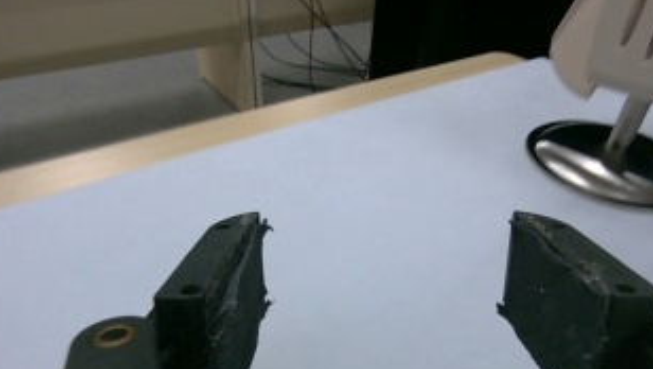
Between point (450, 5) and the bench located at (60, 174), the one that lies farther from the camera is point (450, 5).
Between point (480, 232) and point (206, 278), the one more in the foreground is point (206, 278).
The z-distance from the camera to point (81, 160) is 43.4 centimeters.
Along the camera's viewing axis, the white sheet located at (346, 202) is 35.4 centimeters out.
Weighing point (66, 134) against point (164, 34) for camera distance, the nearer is point (164, 34).
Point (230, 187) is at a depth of 37.4 centimeters.
